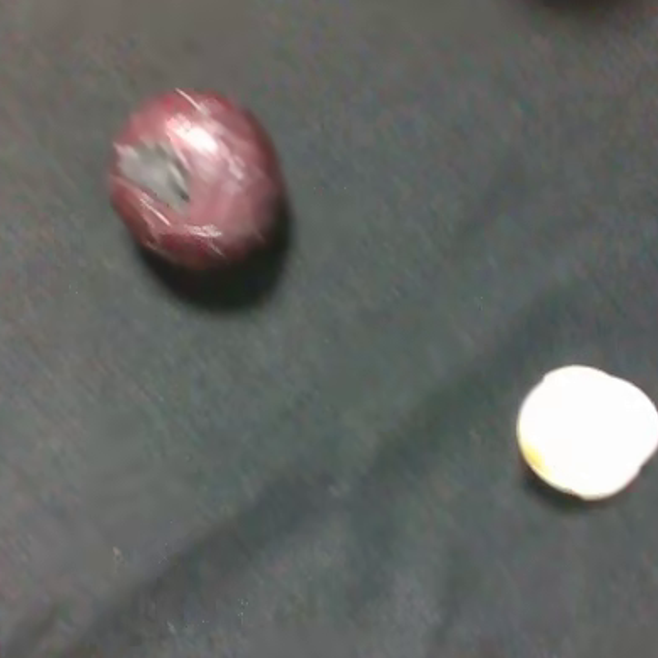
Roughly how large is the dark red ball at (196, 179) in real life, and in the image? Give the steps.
Actual size: about 5.8 cm
Endpoints: (120, 135), (273, 224)
Size in the image = sqrt((273 - 120)^2 + (224 - 135)^2) = 177 px
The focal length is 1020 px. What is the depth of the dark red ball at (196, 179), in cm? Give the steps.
Depth = focal length * actual size / size in the image = 1020 * 5.8 / 177 = 33.4 cm
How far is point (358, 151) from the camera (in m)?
0.397
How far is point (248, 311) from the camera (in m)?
0.392
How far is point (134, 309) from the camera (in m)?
0.386
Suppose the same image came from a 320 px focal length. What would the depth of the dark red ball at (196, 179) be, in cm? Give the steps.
Depth = focal length * actual size / size in the image = 320 * 5.8 / 177 = 10.5 cm
